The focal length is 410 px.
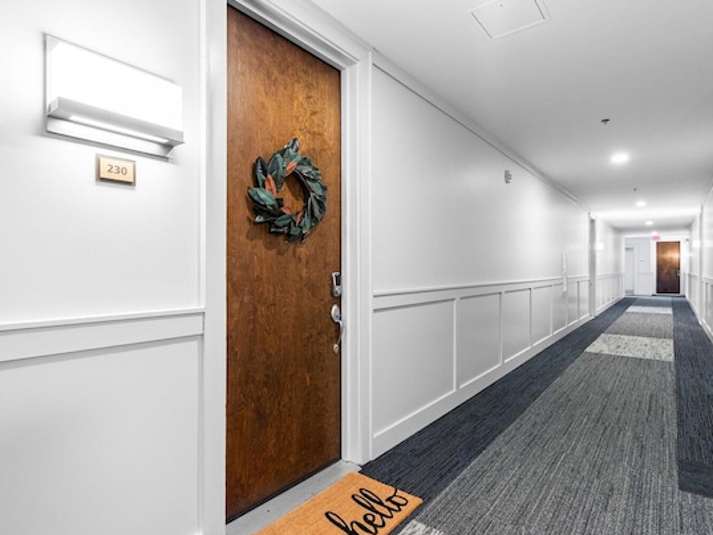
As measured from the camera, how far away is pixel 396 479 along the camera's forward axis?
2.14 meters

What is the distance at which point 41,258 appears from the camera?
3.90 ft

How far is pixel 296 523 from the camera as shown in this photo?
5.85 ft

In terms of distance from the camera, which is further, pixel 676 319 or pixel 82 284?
pixel 676 319

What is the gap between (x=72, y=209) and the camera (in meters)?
1.24

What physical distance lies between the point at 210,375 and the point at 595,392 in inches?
135

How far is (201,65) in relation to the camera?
157 cm

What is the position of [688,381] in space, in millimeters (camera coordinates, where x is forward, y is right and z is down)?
(3898, 3249, 1119)

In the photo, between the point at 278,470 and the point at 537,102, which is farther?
the point at 537,102

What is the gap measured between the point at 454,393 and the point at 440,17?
255 cm

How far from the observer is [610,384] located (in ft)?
12.5

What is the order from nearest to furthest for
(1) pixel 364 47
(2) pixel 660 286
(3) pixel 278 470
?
(3) pixel 278 470, (1) pixel 364 47, (2) pixel 660 286

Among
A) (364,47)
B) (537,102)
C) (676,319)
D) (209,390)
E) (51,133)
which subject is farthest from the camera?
(676,319)

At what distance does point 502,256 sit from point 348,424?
260 centimetres

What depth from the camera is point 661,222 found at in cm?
1103

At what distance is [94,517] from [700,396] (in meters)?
4.40

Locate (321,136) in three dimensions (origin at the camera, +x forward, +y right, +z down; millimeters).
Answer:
(2257, -186, -717)

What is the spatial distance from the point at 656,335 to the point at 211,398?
23.9 ft

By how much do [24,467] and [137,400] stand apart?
1.05 ft

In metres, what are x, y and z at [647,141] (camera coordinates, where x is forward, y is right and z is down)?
(4.00, 2.89, -1.25)

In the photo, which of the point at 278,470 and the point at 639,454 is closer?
the point at 278,470

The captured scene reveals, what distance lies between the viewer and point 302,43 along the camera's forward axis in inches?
82.9

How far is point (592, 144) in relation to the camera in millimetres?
4150
